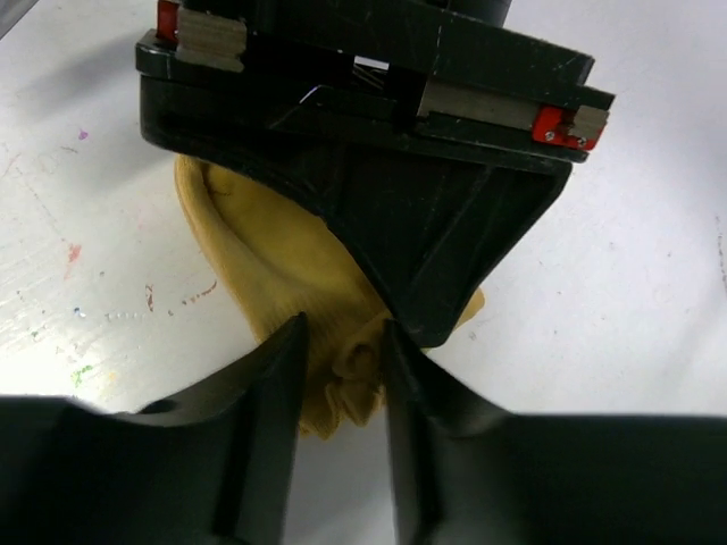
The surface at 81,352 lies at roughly 13.8 centimetres from the camera.
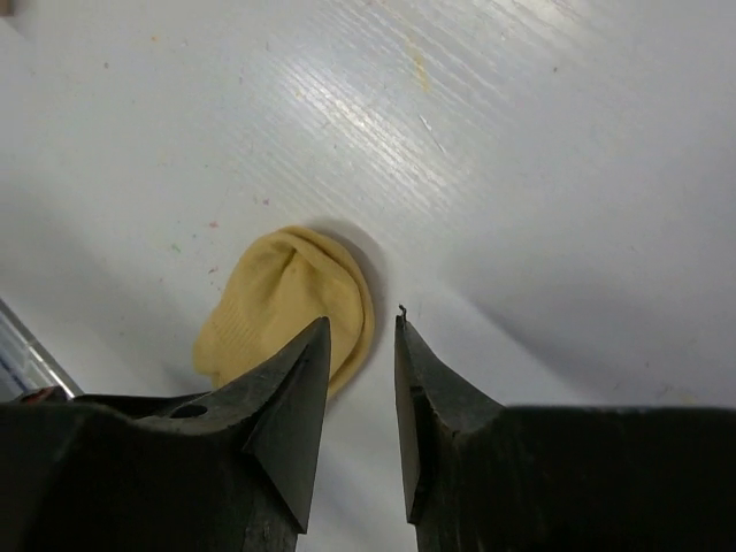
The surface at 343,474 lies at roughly 25.2 centimetres from the camera.
